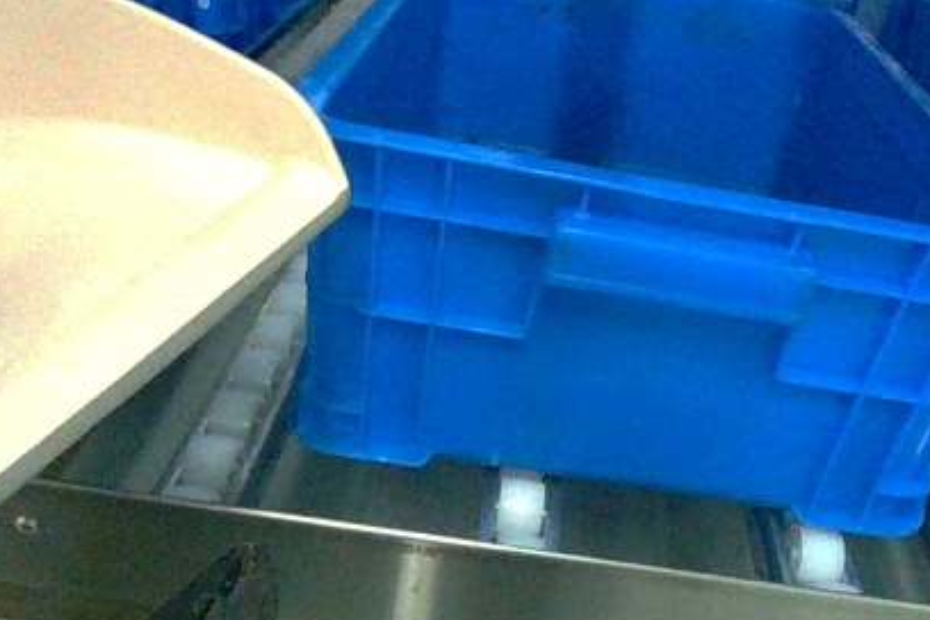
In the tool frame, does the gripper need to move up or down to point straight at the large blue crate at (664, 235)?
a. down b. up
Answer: a
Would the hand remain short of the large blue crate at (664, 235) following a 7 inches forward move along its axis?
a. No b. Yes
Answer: b
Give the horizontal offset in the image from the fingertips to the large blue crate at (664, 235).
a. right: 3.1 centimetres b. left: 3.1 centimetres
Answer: a
